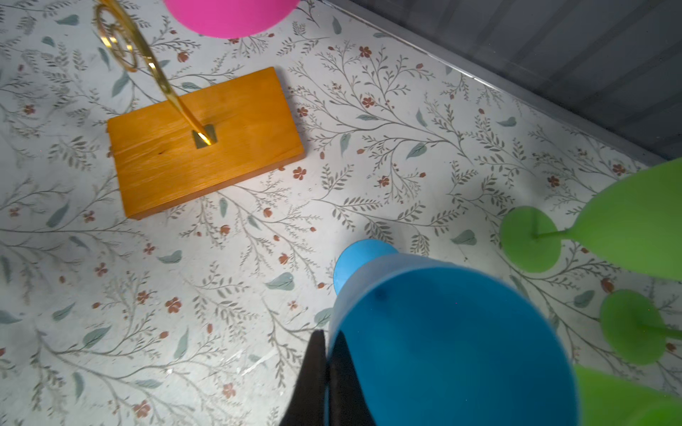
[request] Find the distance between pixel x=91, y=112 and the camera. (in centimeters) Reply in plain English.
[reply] Pixel x=91, y=112 sits 31.1 centimeters from the camera.
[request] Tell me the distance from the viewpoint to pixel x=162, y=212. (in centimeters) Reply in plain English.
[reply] Relative to the camera, pixel x=162, y=212 sits at a depth of 28.8 centimeters.
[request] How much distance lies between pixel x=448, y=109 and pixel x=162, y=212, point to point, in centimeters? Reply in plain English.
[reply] The actual distance between pixel x=448, y=109 and pixel x=162, y=212 is close to 38.9 centimeters.
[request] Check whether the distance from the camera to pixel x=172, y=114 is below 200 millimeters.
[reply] No.
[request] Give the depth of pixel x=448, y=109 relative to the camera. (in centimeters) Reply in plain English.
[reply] In camera coordinates, pixel x=448, y=109 has a depth of 32.7 centimeters.
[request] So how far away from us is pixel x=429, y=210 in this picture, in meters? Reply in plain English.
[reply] Along the camera's viewing axis, pixel x=429, y=210 is 0.297 meters out.
